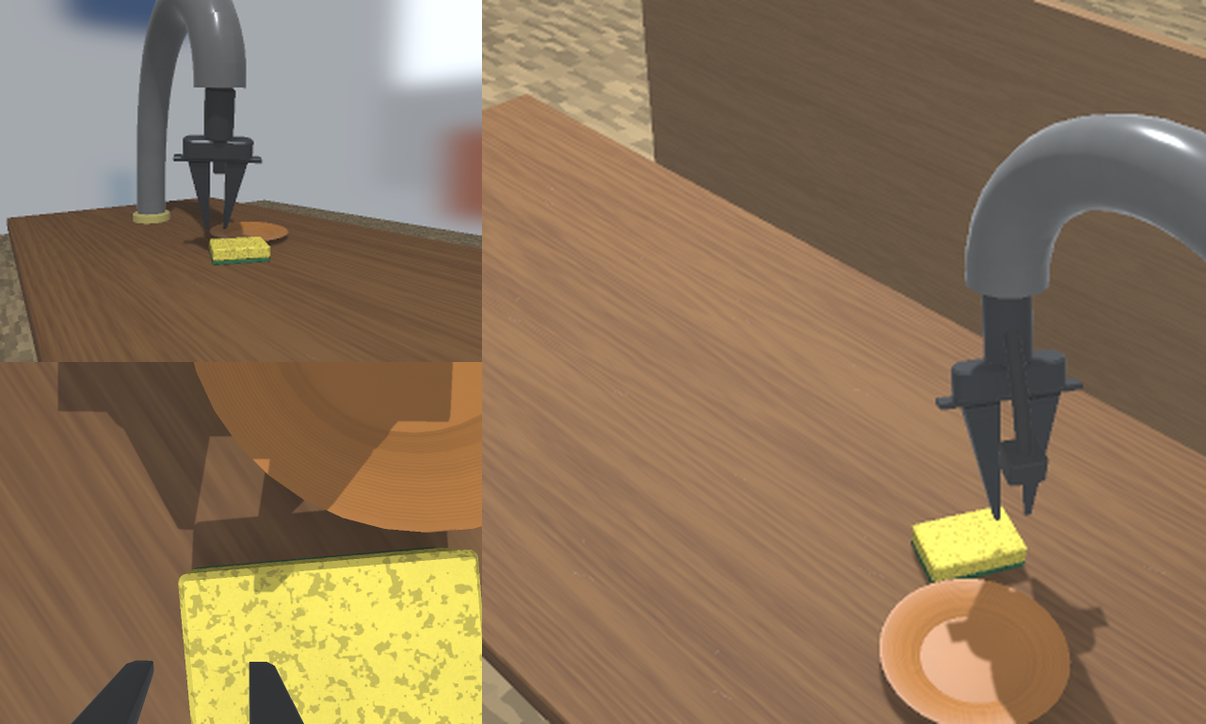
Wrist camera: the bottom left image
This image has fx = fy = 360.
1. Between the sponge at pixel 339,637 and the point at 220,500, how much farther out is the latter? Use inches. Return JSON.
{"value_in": 1.0}
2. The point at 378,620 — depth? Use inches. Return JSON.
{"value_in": 4.1}
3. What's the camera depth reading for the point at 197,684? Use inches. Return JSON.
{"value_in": 4.2}
